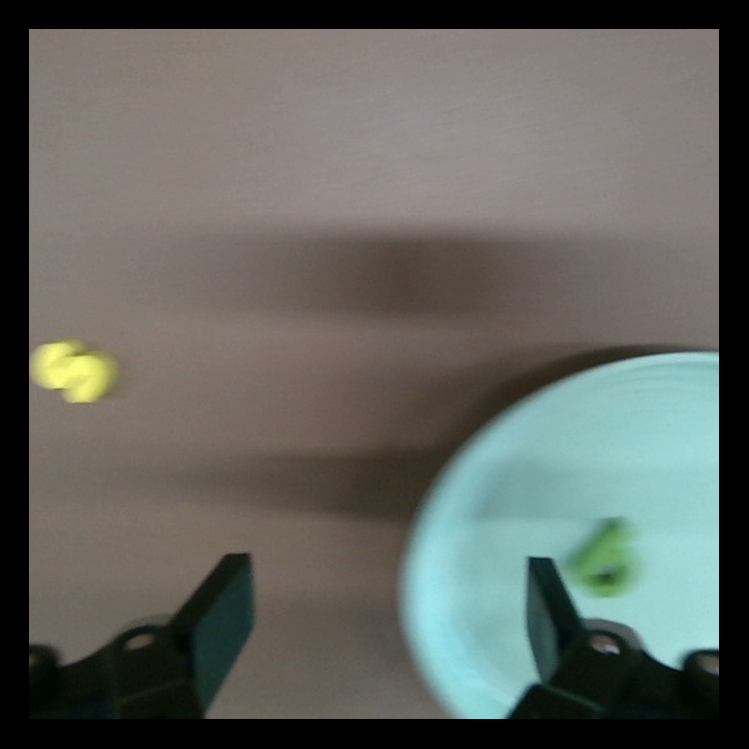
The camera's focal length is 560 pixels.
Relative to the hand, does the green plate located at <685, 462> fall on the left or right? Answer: right
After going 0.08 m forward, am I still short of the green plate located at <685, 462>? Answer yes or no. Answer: no
